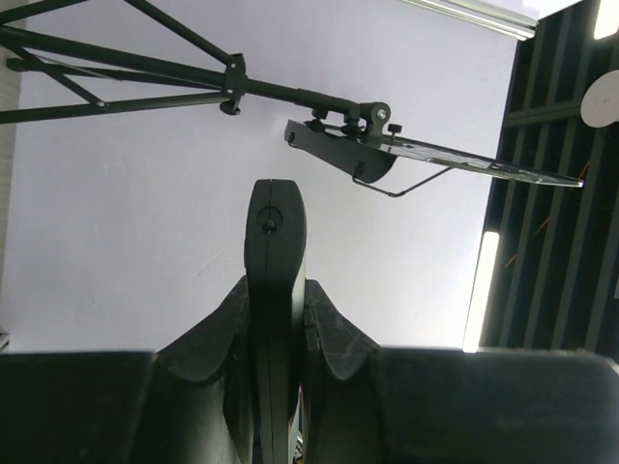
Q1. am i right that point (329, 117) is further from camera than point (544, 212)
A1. no

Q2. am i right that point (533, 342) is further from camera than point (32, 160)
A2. yes

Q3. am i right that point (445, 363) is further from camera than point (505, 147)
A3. no

